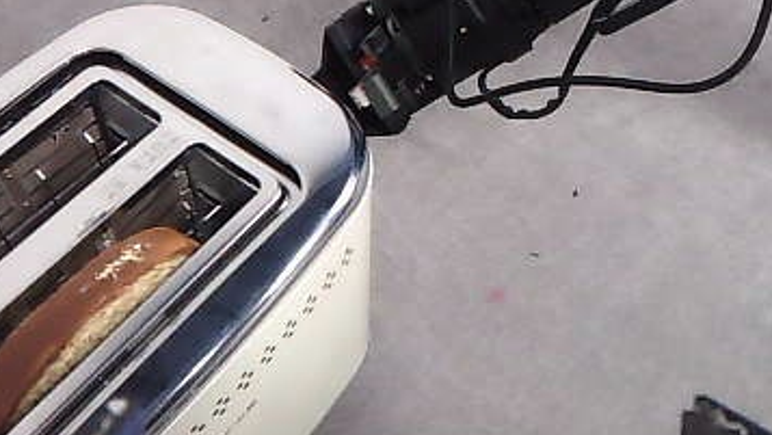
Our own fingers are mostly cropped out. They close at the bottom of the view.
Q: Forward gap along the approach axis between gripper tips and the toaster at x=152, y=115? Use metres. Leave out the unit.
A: 0.278
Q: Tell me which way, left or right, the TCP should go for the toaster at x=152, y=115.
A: left
